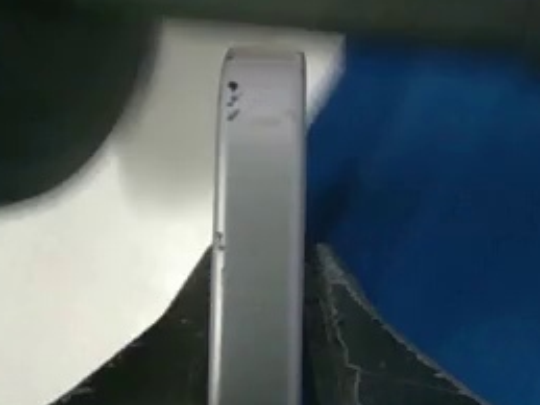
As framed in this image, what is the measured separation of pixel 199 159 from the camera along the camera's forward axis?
0.838 feet

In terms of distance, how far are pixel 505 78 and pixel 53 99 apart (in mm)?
103

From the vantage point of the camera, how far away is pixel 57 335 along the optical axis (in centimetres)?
27.2

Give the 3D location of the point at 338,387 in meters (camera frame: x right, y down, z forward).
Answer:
(0.007, 0.018, 0.088)

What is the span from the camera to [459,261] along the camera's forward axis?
8.27 inches

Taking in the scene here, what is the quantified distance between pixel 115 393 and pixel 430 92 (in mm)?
143

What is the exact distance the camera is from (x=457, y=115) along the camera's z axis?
0.208 meters

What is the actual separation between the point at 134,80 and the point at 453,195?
82 mm

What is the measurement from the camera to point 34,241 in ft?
0.899

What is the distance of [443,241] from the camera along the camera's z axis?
0.694 feet

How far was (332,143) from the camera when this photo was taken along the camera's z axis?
226mm

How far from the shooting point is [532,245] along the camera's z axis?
203 millimetres

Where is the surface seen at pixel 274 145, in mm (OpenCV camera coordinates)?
(0, -6, 92)

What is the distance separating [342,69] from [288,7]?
0.140 feet

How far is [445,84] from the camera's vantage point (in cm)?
21.0

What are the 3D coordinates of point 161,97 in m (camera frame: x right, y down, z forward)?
(-0.031, -0.031, 0.259)

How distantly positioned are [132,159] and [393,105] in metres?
0.084
